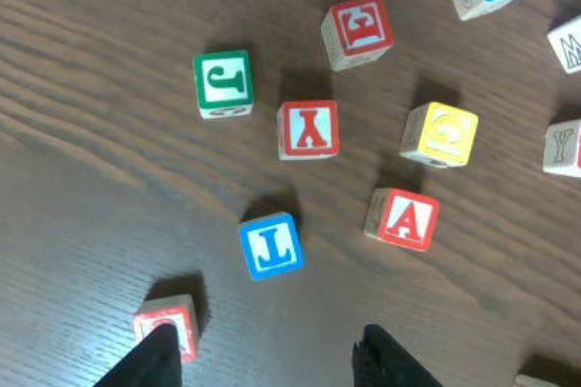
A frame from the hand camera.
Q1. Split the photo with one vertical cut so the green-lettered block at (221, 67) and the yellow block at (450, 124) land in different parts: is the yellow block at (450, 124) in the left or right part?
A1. right

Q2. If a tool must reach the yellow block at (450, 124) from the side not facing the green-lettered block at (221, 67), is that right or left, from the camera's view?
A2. right

